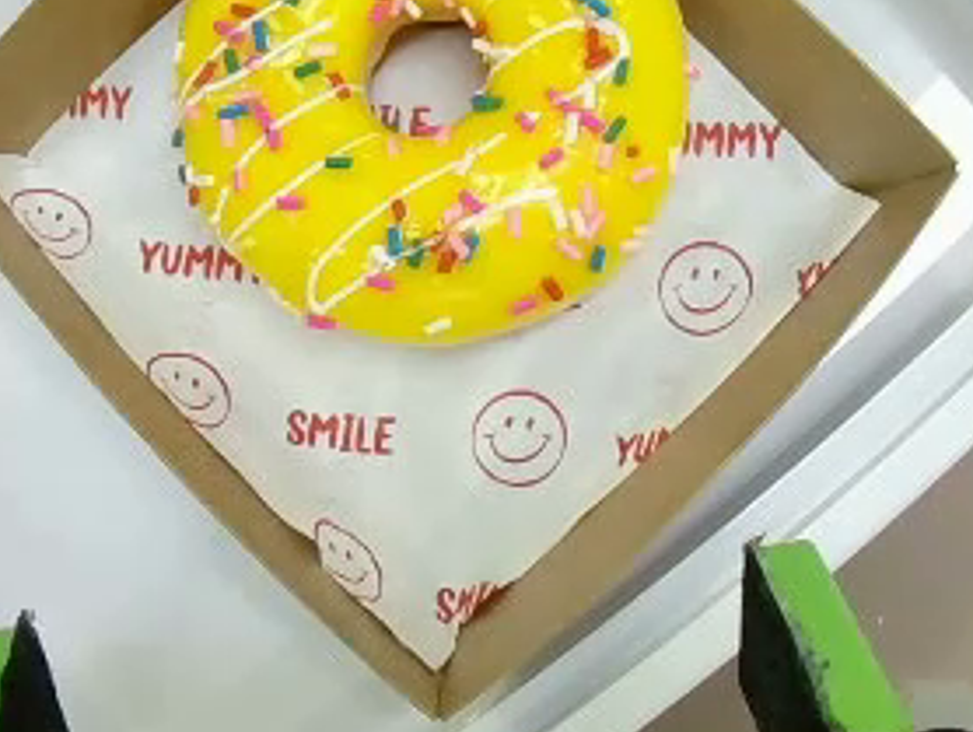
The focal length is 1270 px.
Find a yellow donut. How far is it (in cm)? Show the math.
Location: (460, 232)
Edges: (180, 82), (684, 82)
Apparent span = 684 - 180 = 504 px
Real span ≈ 8.8 cm
Distance = focal length * real span / apparent span = 1270 * 8.8 / 504 = 22.2 cm
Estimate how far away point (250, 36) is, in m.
0.218
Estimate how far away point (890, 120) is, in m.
0.207
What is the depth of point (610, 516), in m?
0.217
